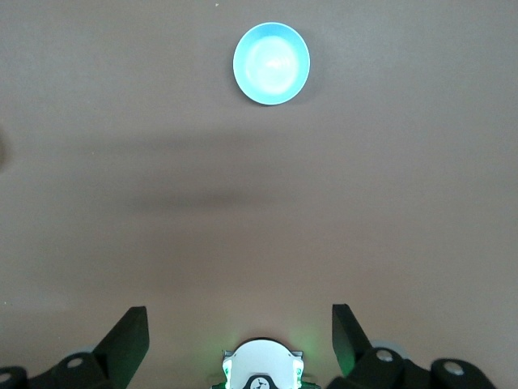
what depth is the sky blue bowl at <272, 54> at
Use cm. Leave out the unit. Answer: 51.3
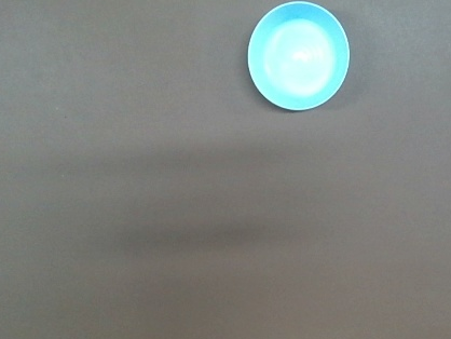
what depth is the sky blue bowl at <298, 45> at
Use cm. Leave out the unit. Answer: 51.6
